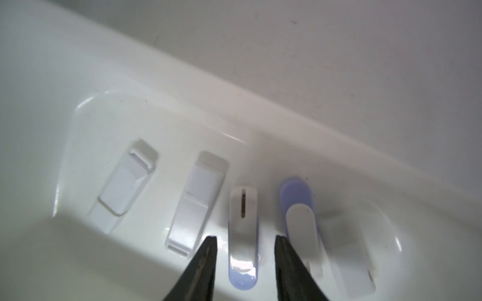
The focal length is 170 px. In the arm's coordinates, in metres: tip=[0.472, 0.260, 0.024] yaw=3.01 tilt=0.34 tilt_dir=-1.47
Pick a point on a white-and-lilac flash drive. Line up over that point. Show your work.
White-and-lilac flash drive: pixel (243, 234)
Where the gripper would land: (242, 239)
Gap right in the picture ≈ 0.001 m
Gap up in the picture ≈ 0.002 m
Picture right, in the arm's axes = (cos(yaw), sin(yaw)) = (cos(3.01), sin(3.01)) = (-0.991, 0.131)
Picture up, in the arm's axes = (-sin(yaw), cos(yaw)) = (-0.131, -0.991)
Move = gap right * picture right + gap up * picture up = 0.001 * (-0.991, 0.131) + 0.002 * (-0.131, -0.991) = (-0.001, -0.002) m
Goal = tip + move = (0.472, 0.260) + (-0.001, -0.002) = (0.471, 0.258) m
Distance to move = sqrt((-0.001)^2 + (-0.002)^2) = 0.002 m
Lined up before moving (within 0.02 m)? 0.002 < 0.02, so yes
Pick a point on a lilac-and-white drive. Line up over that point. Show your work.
Lilac-and-white drive: pixel (300, 216)
Where the gripper would land: (242, 239)
Gap right in the picture ≈ 0.033 m
Gap up in the picture ≈ 0.015 m
Picture right, in the arm's axes = (cos(yaw), sin(yaw)) = (cos(3.01), sin(3.01)) = (-0.991, 0.131)
Picture up, in the arm's axes = (-sin(yaw), cos(yaw)) = (-0.131, -0.991)
Move = gap right * picture right + gap up * picture up = 0.033 * (-0.991, 0.131) + 0.015 * (-0.131, -0.991) = (-0.035, -0.011) m
Goal = tip + move = (0.472, 0.260) + (-0.035, -0.011) = (0.437, 0.249) m
Distance to move = sqrt((-0.035)^2 + (-0.011)^2) = 0.037 m
Lined up before moving (within 0.02 m)? 0.037 >= 0.02, so no
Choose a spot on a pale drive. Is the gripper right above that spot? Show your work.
Pale drive: pixel (195, 206)
Where the gripper would land: (242, 239)
Gap right in the picture ≈ -0.030 m
Gap up in the picture ≈ 0.015 m
Picture right, in the arm's axes = (cos(yaw), sin(yaw)) = (cos(3.01), sin(3.01)) = (-0.991, 0.131)
Picture up, in the arm's axes = (-sin(yaw), cos(yaw)) = (-0.131, -0.991)
Move = gap right * picture right + gap up * picture up = -0.030 * (-0.991, 0.131) + 0.015 * (-0.131, -0.991) = (0.028, -0.019) m
Goal = tip + move = (0.472, 0.260) + (0.028, -0.019) = (0.500, 0.241) m
Distance to move = sqrt(0.028^2 + (-0.019)^2) = 0.034 m
Lined up (within 0.02 m)? 0.034 >= 0.02, so no
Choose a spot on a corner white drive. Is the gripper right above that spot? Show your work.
Corner white drive: pixel (122, 190)
Where the gripper would land: (242, 239)
Gap right in the picture ≈ -0.078 m
Gap up in the picture ≈ 0.024 m
Picture right, in the arm's axes = (cos(yaw), sin(yaw)) = (cos(3.01), sin(3.01)) = (-0.991, 0.131)
Picture up, in the arm's axes = (-sin(yaw), cos(yaw)) = (-0.131, -0.991)
Move = gap right * picture right + gap up * picture up = -0.078 * (-0.991, 0.131) + 0.024 * (-0.131, -0.991) = (0.074, -0.034) m
Goal = tip + move = (0.472, 0.260) + (0.074, -0.034) = (0.546, 0.226) m
Distance to move = sqrt(0.074^2 + (-0.034)^2) = 0.081 m
Lined up (within 0.02 m)? 0.081 >= 0.02, so no
